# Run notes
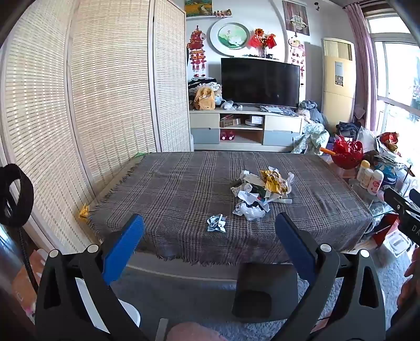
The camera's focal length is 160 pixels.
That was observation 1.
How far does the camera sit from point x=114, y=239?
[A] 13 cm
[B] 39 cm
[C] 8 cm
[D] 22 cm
C
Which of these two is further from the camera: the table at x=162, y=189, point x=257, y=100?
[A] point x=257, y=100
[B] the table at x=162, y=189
A
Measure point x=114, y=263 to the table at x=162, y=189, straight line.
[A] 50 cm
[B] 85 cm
A
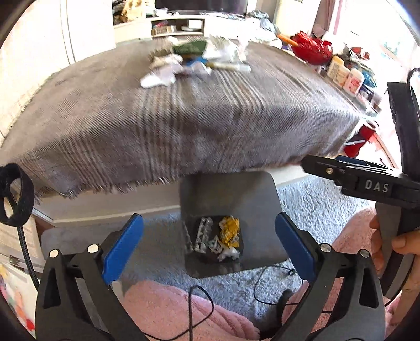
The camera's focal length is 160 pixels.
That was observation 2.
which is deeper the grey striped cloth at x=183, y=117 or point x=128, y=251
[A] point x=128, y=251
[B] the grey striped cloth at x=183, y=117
B
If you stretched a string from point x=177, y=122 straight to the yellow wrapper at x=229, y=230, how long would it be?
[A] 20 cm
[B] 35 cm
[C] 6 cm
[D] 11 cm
B
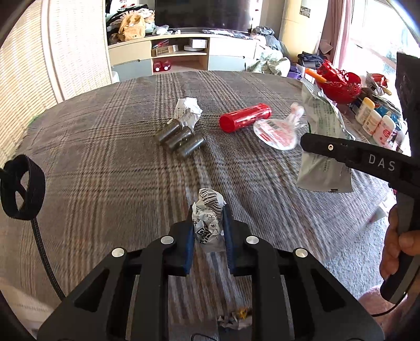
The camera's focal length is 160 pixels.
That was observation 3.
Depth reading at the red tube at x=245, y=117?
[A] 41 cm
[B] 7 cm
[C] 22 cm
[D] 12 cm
C
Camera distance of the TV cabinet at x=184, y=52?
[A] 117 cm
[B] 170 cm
A
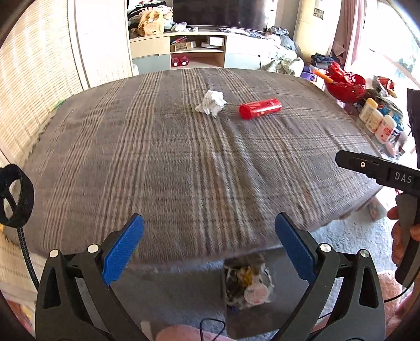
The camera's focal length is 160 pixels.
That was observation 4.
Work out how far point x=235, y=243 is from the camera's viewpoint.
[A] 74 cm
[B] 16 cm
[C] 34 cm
B
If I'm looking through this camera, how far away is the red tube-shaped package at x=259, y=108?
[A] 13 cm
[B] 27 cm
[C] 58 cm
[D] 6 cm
B
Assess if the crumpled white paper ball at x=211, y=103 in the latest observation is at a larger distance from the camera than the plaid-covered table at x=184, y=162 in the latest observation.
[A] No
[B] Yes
B
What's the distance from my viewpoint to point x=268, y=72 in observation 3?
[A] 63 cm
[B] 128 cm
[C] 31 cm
B
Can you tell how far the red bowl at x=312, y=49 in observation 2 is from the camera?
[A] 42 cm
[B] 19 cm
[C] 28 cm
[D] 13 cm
A
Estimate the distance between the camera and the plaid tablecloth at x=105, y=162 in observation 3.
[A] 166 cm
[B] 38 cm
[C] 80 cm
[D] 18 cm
D
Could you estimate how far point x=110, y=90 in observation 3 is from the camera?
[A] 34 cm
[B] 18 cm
A
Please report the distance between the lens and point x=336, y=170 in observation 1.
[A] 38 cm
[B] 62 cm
B
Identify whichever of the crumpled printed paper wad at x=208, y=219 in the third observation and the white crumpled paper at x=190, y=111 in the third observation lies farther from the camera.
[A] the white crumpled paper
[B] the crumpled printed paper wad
A
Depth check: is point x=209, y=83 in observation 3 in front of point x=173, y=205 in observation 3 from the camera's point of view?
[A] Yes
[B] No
B
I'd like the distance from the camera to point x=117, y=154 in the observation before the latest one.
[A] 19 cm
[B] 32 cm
A
